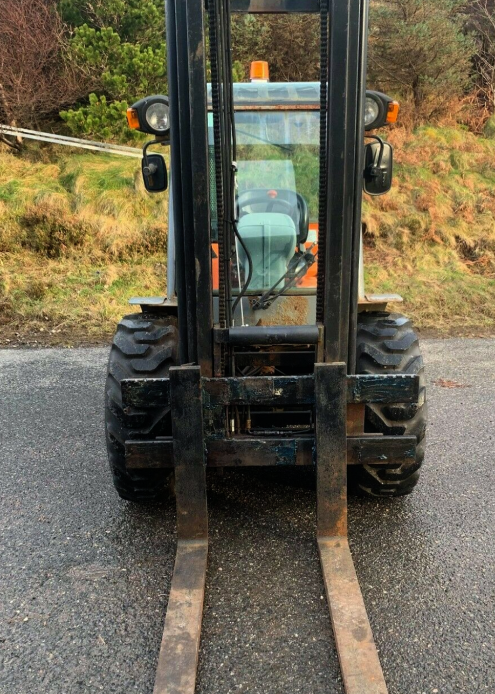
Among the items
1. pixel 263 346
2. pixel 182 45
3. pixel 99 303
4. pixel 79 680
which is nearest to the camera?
pixel 79 680

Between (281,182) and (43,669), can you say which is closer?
(43,669)

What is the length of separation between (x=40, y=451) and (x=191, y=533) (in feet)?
6.78

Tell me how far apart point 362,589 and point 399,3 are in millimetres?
15794

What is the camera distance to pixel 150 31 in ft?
44.3

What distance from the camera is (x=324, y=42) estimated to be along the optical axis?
9.82ft

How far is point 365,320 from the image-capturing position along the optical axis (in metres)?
4.02

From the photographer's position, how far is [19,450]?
16.3ft

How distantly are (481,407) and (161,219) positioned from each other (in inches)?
297

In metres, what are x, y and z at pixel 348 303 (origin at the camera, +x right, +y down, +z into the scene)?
(0.50, -0.22, 3.31)

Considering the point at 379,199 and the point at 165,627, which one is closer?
the point at 165,627

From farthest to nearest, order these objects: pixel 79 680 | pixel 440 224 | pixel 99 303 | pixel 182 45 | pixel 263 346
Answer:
pixel 440 224 → pixel 99 303 → pixel 263 346 → pixel 182 45 → pixel 79 680

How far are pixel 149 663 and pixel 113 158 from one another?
12020 millimetres

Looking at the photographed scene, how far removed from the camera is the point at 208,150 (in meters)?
3.03

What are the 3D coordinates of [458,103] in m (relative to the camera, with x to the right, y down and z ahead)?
(5.06, -5.84, 16.19)

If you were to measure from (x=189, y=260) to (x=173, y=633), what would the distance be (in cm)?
166

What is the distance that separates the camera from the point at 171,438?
11.3ft

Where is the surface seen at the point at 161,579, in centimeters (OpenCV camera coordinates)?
(-42, 113, 323)

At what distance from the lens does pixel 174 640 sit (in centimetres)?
263

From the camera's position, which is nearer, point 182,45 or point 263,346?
point 182,45

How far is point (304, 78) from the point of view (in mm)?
15809

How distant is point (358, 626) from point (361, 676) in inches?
10.7

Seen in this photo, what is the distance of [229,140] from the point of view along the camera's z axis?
320cm
